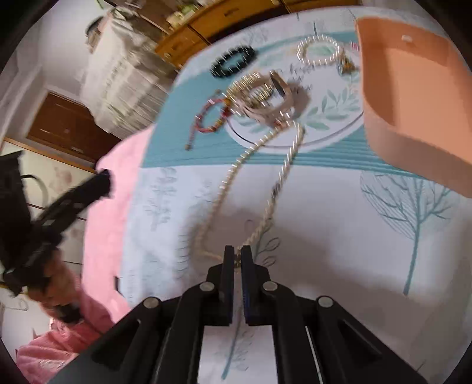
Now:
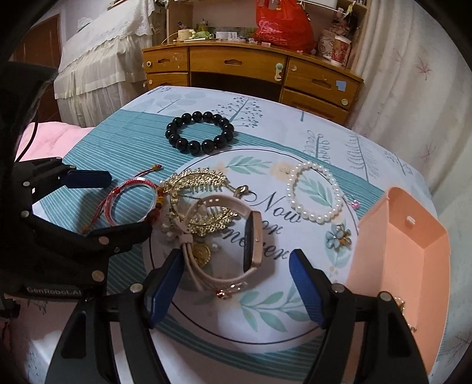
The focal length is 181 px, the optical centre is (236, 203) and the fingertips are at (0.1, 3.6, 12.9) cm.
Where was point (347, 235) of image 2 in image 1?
[347, 61]
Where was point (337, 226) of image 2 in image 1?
[340, 61]
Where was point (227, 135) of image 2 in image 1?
[249, 52]
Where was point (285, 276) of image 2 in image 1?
[316, 98]
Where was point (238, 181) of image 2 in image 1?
[267, 70]
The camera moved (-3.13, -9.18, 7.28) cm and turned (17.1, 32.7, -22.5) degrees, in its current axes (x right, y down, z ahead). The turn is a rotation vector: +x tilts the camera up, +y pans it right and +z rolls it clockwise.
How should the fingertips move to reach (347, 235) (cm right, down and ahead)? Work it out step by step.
In image 1: (347, 61)
Lens distortion: too large to triangulate
Estimated depth: about 13.4 cm
Right of the camera: about 9.6 cm
Down from the camera: about 2.8 cm
Offset = (right, down, depth) - fingertips = (9.6, 2.8, 13.4) - (0.1, 3.6, 12.9) = (9.5, -0.8, 0.5) cm
Between the fingers? no
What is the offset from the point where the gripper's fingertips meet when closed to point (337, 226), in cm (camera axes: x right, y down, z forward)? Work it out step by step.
In image 1: (340, 61)
Lens distortion: too large to triangulate
Estimated depth: about 14.4 cm
Right of the camera: about 9.1 cm
Down from the camera: about 2.1 cm
Offset = (right, down, depth) - fingertips = (9.1, 2.1, 14.4) - (0.1, 3.6, 12.9) = (9.0, -1.5, 1.5) cm
Between the fingers? no
